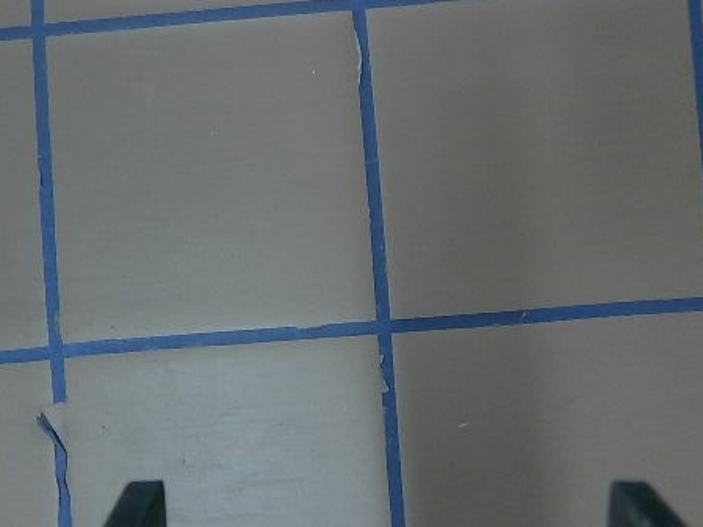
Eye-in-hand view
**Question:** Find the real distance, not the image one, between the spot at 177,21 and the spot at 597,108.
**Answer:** Approx. 12.4 inches

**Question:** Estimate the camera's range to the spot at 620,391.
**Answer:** Approx. 20.9 inches

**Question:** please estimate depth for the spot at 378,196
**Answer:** Approx. 20.9 inches

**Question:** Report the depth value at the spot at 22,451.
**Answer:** Approx. 20.8 inches

